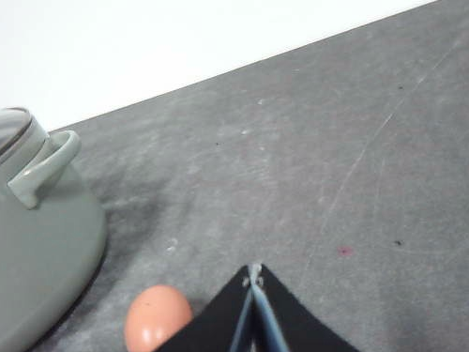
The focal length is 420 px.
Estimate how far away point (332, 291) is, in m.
0.274
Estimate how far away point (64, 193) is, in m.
0.334
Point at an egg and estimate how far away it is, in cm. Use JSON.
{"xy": [159, 312], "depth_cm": 26.3}
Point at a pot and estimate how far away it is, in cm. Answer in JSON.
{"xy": [26, 222], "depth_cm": 30.1}
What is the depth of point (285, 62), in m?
0.688
